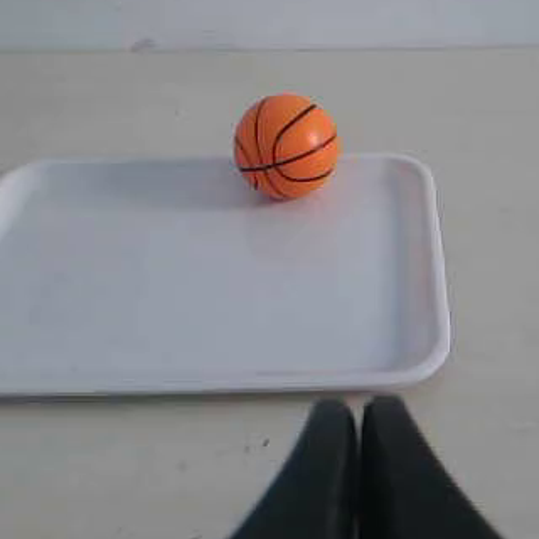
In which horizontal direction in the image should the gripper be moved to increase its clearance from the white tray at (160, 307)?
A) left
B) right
B) right
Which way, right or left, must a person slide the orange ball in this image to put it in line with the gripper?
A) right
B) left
A) right
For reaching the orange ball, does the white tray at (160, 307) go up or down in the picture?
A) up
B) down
A) up
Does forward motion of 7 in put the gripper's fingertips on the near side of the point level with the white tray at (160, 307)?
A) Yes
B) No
A) Yes
